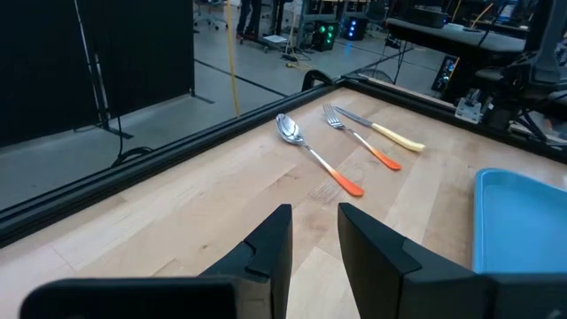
Which object, the spot at (147, 127) or the spot at (249, 200), has more distance to the camera? Use a full sentence.
Answer:
Seen from the camera, of the spot at (147, 127) and the spot at (249, 200) the further one is the spot at (147, 127).
what depth is the spot at (64, 98) at
Use a full sentence.
Answer:
The estimated depth of the spot at (64, 98) from the camera is 171 cm.
Can you tell me which is farther away, the spot at (439, 151) or the spot at (376, 202)? Use a full sentence.
Answer:
Depth comparison of the spot at (439, 151) and the spot at (376, 202): the farther is the spot at (439, 151).
Less than 20 cm between the lens and the spot at (477, 206)?
Answer:
Nope.
